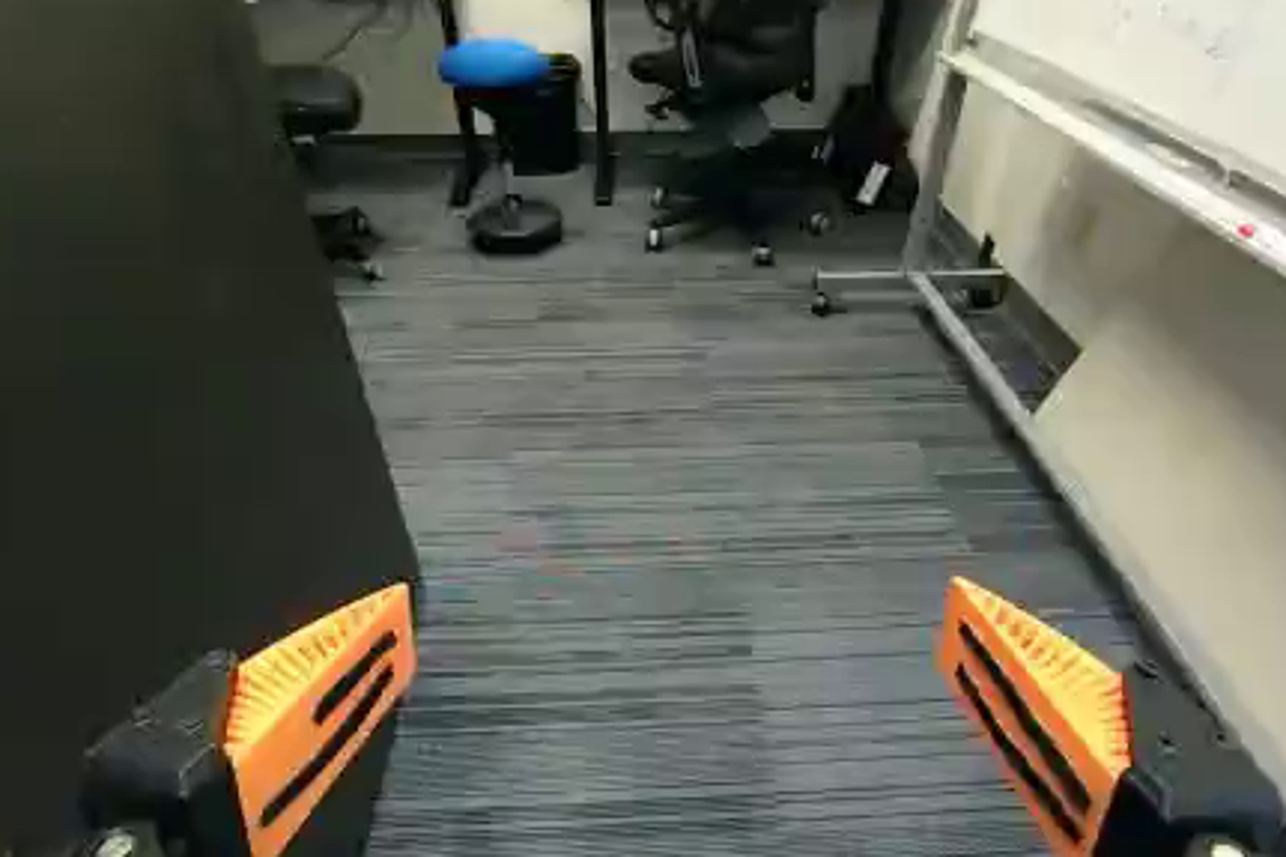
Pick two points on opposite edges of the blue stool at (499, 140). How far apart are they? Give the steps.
True span ≈ 60.6 cm
Edge pixels: (491, 41), (510, 252)
Span in pixels = √((510 − 491)² + (252 − 41)²) = 212 px
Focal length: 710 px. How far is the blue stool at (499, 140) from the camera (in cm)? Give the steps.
Distance from the camera = focal length × true span / span in pixels = 710 × 60.6 / 212 = 203.0 cm
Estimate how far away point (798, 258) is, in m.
2.339
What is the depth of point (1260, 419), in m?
1.039
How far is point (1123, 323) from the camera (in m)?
1.355
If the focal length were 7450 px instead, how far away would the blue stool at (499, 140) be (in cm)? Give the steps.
Distance from the camera = focal length × true span / span in pixels = 7450 × 60.6 / 212 = 2129.6 cm
